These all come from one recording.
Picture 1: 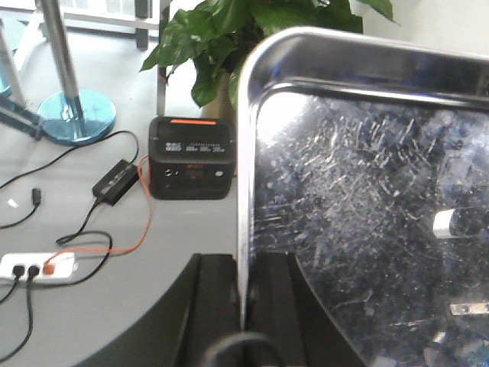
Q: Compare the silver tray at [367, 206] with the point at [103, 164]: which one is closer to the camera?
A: silver tray at [367, 206]
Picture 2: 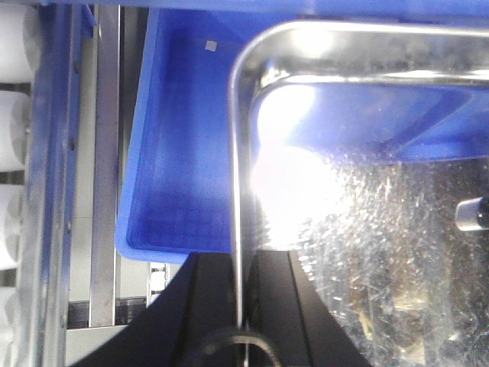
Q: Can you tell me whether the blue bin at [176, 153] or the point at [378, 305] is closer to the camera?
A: point at [378, 305]
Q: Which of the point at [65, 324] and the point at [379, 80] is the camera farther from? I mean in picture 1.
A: point at [65, 324]
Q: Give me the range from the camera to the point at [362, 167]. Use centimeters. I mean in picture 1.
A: 16.4
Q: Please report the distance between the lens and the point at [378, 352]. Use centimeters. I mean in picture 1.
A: 15.6
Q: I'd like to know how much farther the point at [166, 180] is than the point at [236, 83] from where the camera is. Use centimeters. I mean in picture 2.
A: 49.6
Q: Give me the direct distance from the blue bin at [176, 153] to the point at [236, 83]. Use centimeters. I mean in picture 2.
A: 52.2
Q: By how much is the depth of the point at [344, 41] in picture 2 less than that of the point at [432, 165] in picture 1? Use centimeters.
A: 4.8
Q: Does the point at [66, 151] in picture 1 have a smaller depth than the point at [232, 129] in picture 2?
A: no
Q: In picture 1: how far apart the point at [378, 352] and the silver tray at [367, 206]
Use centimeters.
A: 6.0
